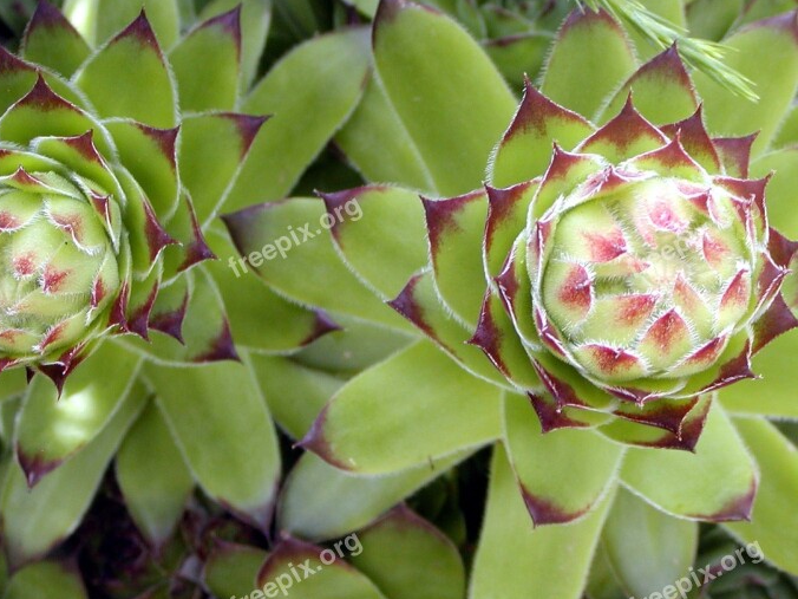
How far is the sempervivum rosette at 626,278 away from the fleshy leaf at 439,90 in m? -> approx 0.052 m
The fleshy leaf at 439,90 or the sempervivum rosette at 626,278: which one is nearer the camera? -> The sempervivum rosette is nearer.
